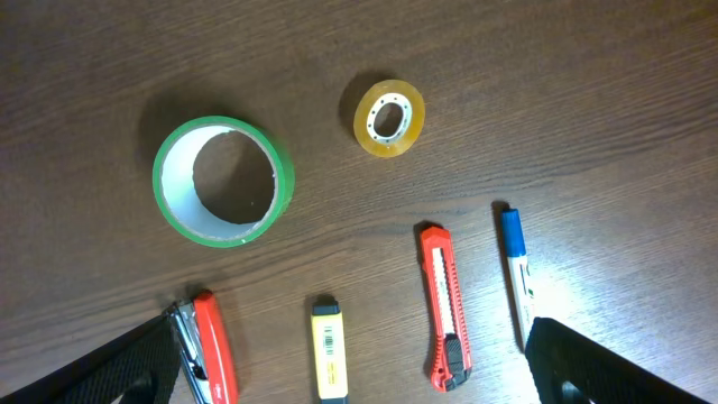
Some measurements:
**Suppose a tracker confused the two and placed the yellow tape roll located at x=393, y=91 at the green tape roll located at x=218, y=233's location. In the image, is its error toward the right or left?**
left

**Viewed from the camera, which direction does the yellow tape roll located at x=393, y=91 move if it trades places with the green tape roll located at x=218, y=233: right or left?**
left

